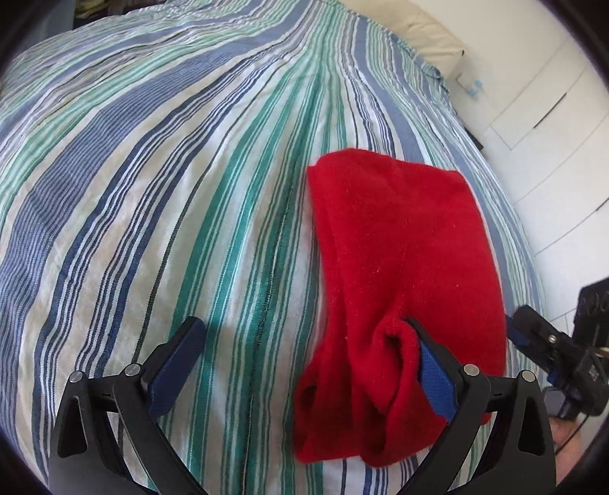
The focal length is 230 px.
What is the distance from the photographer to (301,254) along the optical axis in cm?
14.0

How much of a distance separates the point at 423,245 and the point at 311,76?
336mm

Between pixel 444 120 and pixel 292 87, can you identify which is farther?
pixel 444 120

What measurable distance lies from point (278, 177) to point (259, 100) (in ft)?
0.398

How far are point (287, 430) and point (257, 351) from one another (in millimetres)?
45

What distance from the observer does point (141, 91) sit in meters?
0.154

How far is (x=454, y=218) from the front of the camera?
17.2 cm

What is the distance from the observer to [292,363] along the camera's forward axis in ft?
0.360

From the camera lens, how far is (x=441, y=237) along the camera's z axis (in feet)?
0.493

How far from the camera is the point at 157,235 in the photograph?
0.363ft

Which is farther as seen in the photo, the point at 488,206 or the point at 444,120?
the point at 444,120

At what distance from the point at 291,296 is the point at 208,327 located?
4.7 centimetres

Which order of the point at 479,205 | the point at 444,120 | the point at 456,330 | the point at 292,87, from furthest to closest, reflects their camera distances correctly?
1. the point at 444,120
2. the point at 479,205
3. the point at 292,87
4. the point at 456,330

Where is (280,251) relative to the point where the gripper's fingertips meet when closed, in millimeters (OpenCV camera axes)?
(-10, -35, 4)

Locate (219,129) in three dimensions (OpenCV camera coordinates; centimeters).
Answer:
(-6.5, -10.1, 16.6)

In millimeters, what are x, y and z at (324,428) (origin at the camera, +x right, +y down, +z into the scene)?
(12, 85, 90)

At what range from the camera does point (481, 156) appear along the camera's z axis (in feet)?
2.087

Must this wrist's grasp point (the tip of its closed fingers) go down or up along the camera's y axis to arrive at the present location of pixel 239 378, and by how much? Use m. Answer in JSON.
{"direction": "down", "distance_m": 0.024}

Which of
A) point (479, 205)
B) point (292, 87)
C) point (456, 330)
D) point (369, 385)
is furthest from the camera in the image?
point (479, 205)

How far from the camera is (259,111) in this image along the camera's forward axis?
0.647 ft

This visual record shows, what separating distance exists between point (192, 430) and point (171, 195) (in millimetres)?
128

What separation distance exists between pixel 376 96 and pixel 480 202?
0.955 feet

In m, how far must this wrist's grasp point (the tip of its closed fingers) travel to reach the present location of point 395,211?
0.090

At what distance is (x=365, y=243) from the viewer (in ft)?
0.403

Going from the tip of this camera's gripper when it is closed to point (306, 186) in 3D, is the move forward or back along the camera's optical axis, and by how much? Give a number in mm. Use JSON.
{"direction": "forward", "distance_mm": 38}

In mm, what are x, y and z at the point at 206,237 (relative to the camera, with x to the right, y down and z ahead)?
(-51, -8, 122)

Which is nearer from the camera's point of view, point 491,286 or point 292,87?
point 491,286
